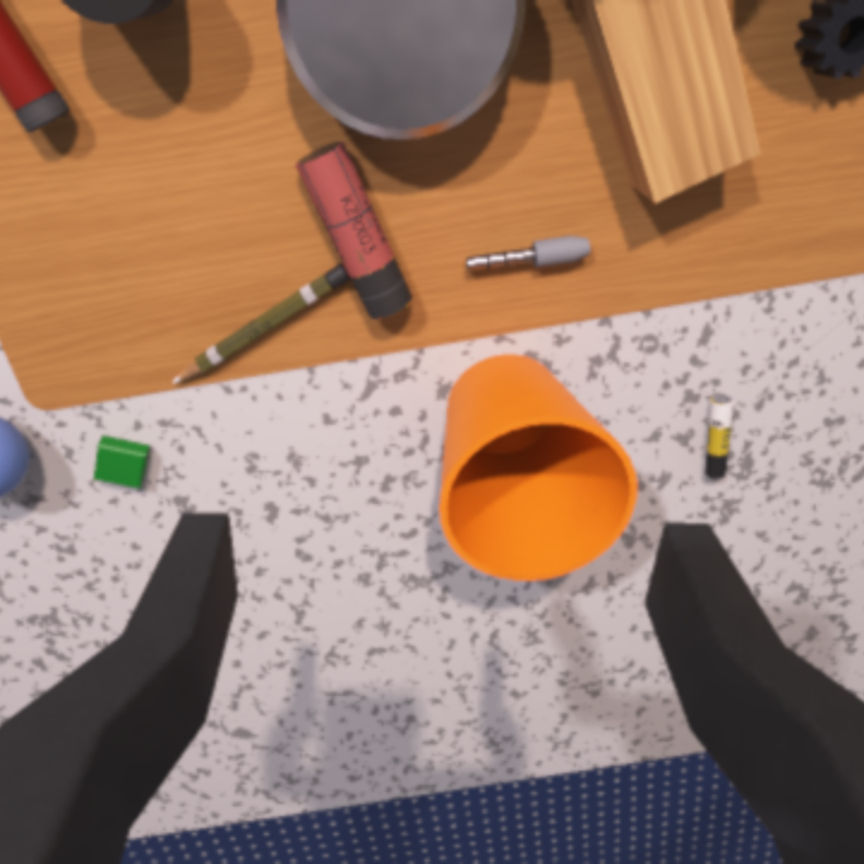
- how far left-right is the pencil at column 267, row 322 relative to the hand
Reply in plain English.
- Estimate: 68 mm left.
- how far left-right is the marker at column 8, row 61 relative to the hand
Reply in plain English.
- Estimate: 147 mm left.
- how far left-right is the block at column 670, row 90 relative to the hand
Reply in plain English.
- Estimate: 89 mm right.
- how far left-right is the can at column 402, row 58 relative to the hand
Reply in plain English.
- Estimate: 8 mm left.
